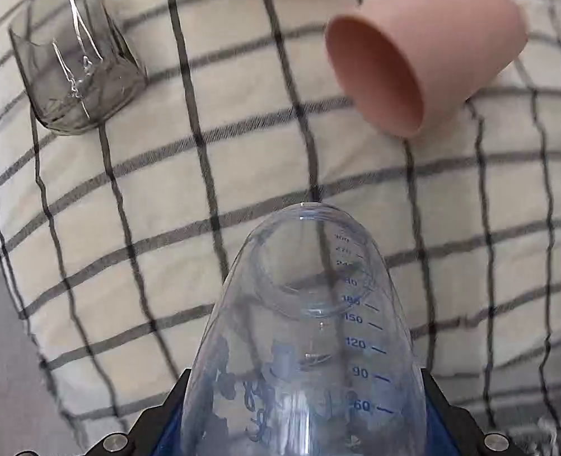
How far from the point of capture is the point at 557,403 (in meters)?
0.20

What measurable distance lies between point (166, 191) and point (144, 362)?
11.6cm

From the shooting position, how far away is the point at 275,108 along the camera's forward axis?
195 millimetres

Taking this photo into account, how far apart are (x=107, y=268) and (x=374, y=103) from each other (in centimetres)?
19.4

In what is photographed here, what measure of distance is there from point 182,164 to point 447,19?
0.532 feet

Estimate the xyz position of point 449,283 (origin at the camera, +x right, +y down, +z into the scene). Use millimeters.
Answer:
(108, 33, 199)

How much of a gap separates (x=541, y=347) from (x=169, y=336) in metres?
0.28

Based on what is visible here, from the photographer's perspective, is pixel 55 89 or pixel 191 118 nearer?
pixel 55 89

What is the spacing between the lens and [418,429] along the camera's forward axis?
0.07 m

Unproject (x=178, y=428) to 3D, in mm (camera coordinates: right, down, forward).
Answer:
(-28, 52, 77)

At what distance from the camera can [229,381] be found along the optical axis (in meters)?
0.08

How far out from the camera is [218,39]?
0.19m

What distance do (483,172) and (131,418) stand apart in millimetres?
301

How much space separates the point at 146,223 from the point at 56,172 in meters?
0.08

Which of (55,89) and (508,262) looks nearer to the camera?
(55,89)

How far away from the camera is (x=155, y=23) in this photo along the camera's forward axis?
0.623 ft

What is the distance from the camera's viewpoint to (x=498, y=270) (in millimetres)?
197

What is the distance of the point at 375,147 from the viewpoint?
0.19 m

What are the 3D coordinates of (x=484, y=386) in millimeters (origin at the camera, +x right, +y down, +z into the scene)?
(154, 114, 205)

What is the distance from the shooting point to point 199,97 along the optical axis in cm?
19.5
